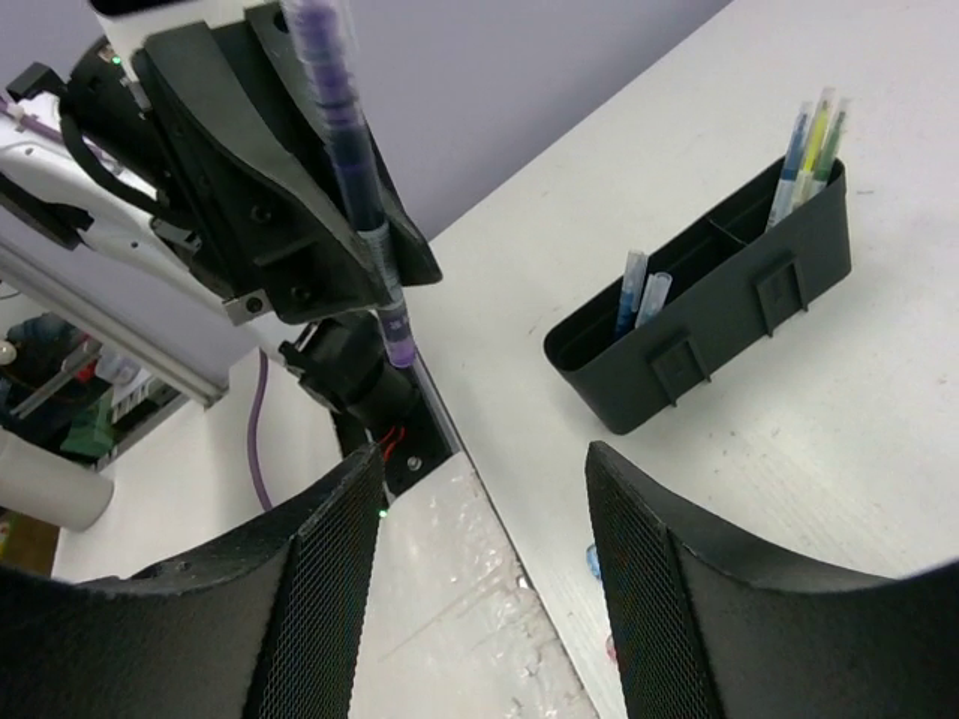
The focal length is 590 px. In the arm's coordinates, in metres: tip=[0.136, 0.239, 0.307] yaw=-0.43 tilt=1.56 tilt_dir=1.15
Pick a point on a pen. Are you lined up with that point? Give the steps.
Pen: at (794, 153)
Spot straight below the gripper: (739, 669)
Error right in the picture ≈ 0.137 m
Error up in the picture ≈ 0.299 m
Picture right, in the arm's axes = (cos(yaw), sin(yaw)) = (cos(-0.43), sin(-0.43)) = (0.909, -0.417)
Picture up, in the arm's axes = (-sin(yaw), cos(yaw)) = (0.417, 0.909)
Move = error right · picture right + error up · picture up = 0.137 · (0.909, -0.417) + 0.299 · (0.417, 0.909) = (0.249, 0.215) m
Goal = tip + move = (0.136, 0.239) + (0.249, 0.215) = (0.385, 0.454) m
Distance to move = √(0.249² + 0.215²) = 0.329 m
Lined up (within 0.02 m)? 0.329 ≥ 0.02, so no
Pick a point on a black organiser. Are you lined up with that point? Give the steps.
Black organiser: at (743, 277)
Spot straight below the gripper: (739, 669)
Error right in the picture ≈ 0.077 m
Error up in the picture ≈ 0.229 m
Picture right, in the arm's axes = (cos(yaw), sin(yaw)) = (cos(-0.43), sin(-0.43)) = (0.909, -0.417)
Picture up, in the arm's axes = (-sin(yaw), cos(yaw)) = (0.417, 0.909)
Move = error right · picture right + error up · picture up = 0.077 · (0.909, -0.417) + 0.229 · (0.417, 0.909) = (0.165, 0.176) m
Goal = tip + move = (0.136, 0.239) + (0.165, 0.176) = (0.301, 0.415) m
Distance to move = √(0.165² + 0.176²) = 0.241 m
Lined up (within 0.02 m)? 0.241 ≥ 0.02, so no
